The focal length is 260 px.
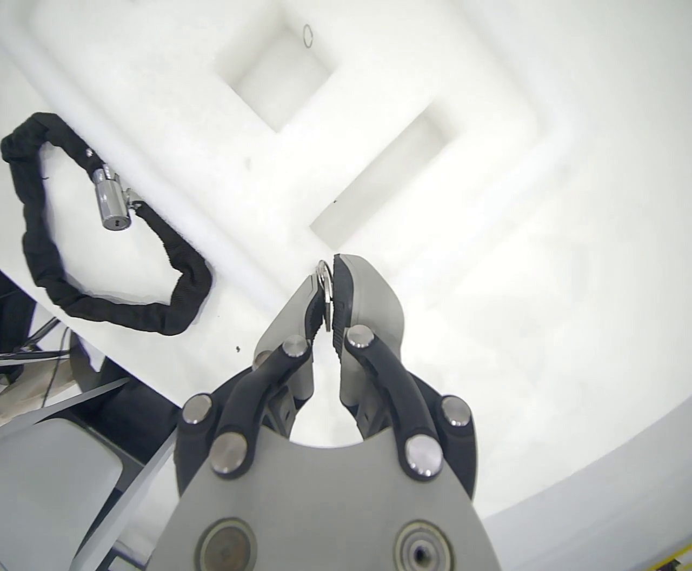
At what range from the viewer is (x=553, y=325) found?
8.20 inches

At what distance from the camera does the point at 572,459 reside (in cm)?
25.0

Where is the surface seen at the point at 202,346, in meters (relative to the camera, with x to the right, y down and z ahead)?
(-0.136, 0.073, 0.274)

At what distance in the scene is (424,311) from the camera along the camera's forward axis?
0.22 meters

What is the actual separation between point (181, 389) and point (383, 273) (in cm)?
27.5

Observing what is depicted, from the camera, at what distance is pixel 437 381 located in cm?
24.6

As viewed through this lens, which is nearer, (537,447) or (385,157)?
(385,157)

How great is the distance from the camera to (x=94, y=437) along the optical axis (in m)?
0.39

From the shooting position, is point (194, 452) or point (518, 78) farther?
point (518, 78)

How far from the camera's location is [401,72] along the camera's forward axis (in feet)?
0.47

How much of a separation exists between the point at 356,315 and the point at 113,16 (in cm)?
24.2

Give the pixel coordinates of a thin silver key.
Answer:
[327,286]

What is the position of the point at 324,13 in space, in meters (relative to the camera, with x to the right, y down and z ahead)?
(-0.004, -0.150, 0.138)

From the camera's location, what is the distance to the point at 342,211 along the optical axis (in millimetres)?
174

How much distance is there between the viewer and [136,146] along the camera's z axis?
0.565ft

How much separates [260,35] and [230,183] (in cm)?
8.9

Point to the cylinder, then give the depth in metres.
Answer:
[112,204], 0.189 metres

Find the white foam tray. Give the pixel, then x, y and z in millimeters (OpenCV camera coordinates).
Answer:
[178,158], at (-103, -81, 174)

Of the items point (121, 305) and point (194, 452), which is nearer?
point (194, 452)

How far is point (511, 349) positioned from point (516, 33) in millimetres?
228
